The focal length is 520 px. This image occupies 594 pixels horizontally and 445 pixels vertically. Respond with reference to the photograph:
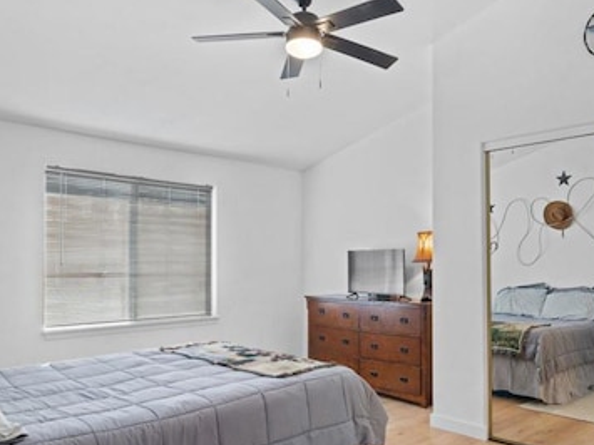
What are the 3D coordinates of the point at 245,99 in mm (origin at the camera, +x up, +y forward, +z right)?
(993, 4419, -404)

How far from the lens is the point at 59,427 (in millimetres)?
1913

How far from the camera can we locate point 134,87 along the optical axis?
158 inches

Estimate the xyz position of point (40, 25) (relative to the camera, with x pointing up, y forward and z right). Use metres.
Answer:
(1.11, 3.23, -1.44)

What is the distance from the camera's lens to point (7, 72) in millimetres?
3650

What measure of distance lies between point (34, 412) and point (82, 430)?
12.5 inches

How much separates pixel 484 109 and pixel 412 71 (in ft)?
2.92

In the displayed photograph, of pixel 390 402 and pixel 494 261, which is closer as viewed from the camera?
pixel 494 261

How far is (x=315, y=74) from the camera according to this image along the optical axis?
165 inches

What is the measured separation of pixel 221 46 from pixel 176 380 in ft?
7.33

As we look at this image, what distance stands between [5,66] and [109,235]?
170 cm

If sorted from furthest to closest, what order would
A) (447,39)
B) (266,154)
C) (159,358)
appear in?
(266,154)
(447,39)
(159,358)

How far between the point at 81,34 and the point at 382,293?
324cm

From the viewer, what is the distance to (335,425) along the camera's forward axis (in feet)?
8.39

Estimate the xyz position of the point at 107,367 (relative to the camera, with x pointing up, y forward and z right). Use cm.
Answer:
(-79, 289, -101)

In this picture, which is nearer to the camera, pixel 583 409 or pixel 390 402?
pixel 583 409

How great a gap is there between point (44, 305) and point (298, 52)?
300 cm

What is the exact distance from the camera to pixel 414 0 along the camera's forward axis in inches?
135

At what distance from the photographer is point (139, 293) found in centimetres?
499

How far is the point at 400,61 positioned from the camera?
13.5ft

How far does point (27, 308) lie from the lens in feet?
14.1

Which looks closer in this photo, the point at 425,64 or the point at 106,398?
the point at 106,398

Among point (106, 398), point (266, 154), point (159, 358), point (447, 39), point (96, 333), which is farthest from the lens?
point (266, 154)
